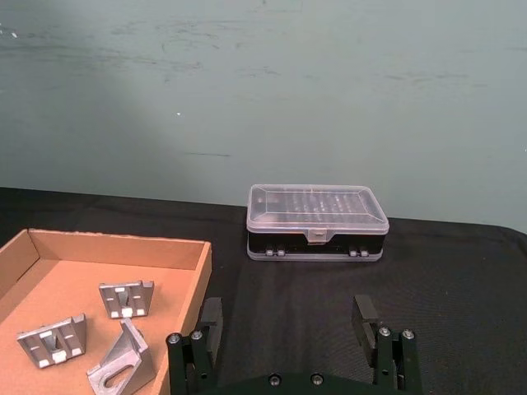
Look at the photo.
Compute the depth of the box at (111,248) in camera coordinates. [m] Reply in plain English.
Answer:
The range from the camera to the box at (111,248) is 0.346 m.
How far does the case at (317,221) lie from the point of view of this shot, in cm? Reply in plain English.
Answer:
The case at (317,221) has a depth from the camera of 35.6 cm.
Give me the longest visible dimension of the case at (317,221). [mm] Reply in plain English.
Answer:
In real life, the case at (317,221) is about 156 mm long.
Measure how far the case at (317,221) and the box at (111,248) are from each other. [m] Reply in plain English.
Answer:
The Euclidean distance from the case at (317,221) to the box at (111,248) measures 0.224 m.
